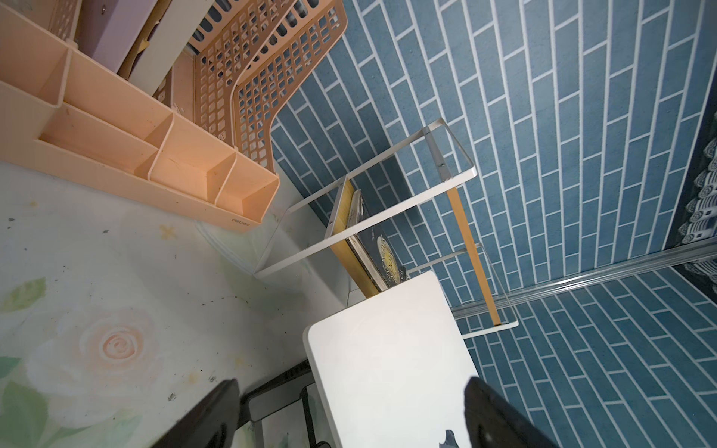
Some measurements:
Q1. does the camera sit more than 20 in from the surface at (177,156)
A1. no

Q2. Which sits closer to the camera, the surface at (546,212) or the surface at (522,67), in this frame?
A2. the surface at (522,67)

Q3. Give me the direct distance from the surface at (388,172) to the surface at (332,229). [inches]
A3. 13 in

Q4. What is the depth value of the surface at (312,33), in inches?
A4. 18 in

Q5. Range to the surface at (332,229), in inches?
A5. 15 in

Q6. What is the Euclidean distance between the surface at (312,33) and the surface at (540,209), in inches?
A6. 27 in

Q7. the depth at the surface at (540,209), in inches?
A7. 27 in

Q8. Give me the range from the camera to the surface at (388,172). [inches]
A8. 26 in

